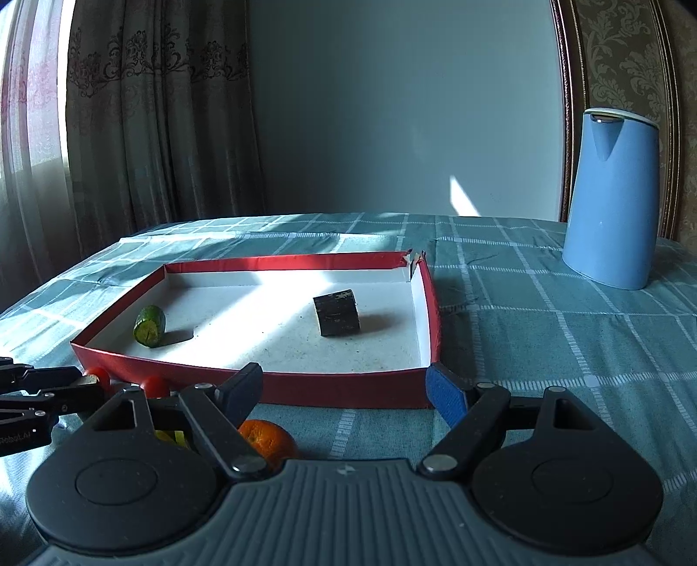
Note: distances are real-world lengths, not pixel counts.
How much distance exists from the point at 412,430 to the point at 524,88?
3.414ft

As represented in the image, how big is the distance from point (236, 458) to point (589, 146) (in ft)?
1.550

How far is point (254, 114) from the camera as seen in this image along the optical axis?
125.7 centimetres

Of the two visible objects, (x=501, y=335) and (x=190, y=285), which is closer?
(x=501, y=335)

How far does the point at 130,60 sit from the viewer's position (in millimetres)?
666

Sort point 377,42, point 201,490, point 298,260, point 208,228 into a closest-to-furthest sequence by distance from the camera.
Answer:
point 201,490
point 298,260
point 208,228
point 377,42

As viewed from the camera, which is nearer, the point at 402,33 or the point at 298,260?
the point at 298,260

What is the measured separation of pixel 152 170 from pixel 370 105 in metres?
0.787

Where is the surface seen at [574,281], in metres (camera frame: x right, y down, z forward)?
(0.289, -0.010, 0.337)

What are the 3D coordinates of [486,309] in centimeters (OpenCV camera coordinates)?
(13.5, 1.9, 29.2)

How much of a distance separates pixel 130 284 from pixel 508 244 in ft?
1.899

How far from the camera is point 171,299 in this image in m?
0.357

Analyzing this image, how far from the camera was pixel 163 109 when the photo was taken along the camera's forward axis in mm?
891

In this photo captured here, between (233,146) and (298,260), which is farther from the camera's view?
(233,146)

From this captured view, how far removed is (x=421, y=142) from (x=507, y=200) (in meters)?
0.347

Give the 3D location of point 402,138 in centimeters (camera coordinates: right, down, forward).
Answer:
(19.7, -52.5, 103.3)

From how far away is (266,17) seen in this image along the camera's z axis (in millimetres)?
1022

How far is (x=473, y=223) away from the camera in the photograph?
0.566 meters

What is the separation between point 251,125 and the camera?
1261mm

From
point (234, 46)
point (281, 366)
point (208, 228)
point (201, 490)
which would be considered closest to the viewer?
point (201, 490)

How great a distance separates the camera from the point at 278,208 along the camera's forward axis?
1.408 m

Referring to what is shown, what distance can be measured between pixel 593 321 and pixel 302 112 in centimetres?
124.3

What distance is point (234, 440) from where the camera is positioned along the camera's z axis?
0.064 meters
